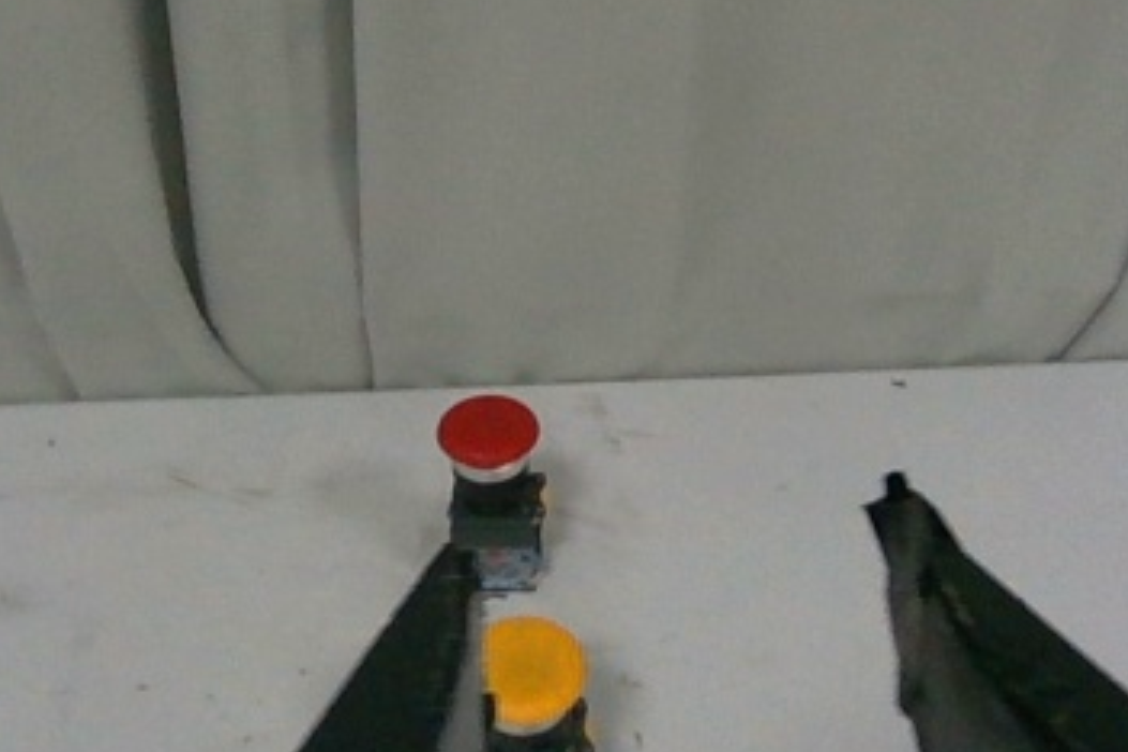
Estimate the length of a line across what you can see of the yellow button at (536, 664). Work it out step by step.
Actual span ≈ 3.5 cm
Edge pixels: (536, 618), (536, 731)
Span in the image = 731 - 618 = 113 px
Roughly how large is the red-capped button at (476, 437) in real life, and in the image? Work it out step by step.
Actual span ≈ 3.7 cm
Edge pixels: (438, 437), (538, 437)
Span in the image = 538 - 438 = 100 px
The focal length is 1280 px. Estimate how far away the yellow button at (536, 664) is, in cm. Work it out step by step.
Depth = focal length × actual span / span in the image = 1280 × 3.5 / 113 = 39.6 cm
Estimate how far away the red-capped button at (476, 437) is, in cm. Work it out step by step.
Depth = focal length × actual span / span in the image = 1280 × 3.7 / 100 = 47.4 cm
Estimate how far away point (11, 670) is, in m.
0.484
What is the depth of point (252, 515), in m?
0.550
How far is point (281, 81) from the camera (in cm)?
49.1
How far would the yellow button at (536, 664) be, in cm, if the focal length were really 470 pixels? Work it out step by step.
Depth = focal length × actual span / span in the image = 470 × 3.5 / 113 = 14.6 cm
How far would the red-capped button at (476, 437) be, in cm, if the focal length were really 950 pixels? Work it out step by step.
Depth = focal length × actual span / span in the image = 950 × 3.7 / 100 = 35.1 cm
